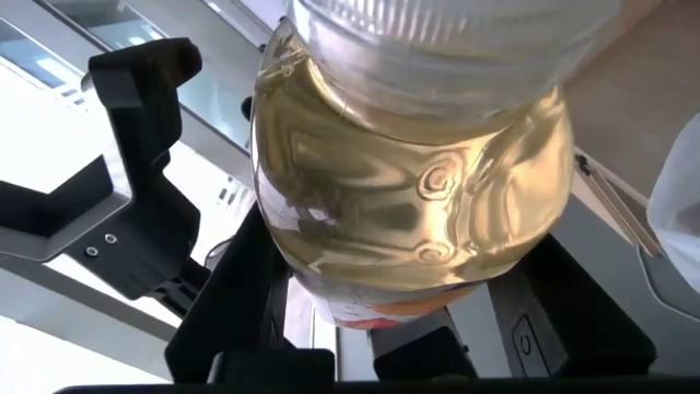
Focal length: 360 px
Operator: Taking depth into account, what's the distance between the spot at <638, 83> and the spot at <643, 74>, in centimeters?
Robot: Just about 2.2 cm.
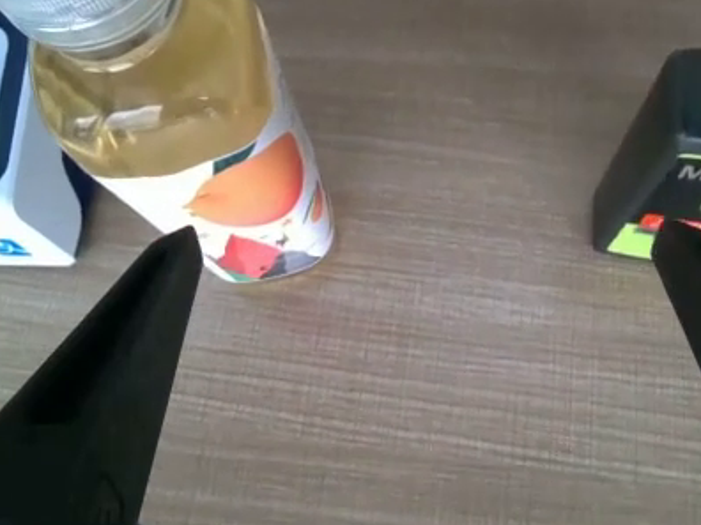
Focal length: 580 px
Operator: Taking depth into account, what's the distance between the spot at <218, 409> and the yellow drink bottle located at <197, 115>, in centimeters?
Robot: Just about 14.7 cm.
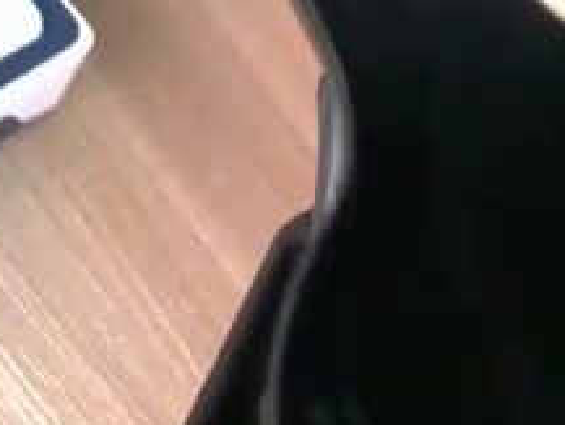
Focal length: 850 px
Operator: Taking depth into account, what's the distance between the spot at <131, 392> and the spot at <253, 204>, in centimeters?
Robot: Just about 12.7 cm.
